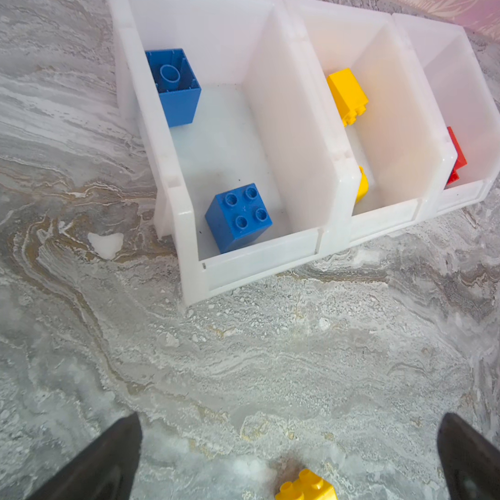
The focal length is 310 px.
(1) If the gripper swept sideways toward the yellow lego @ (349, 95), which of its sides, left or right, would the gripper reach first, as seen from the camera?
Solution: left
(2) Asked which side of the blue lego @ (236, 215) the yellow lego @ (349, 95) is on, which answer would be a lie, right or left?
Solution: left
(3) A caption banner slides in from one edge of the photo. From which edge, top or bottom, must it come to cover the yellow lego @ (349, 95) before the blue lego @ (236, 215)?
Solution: top
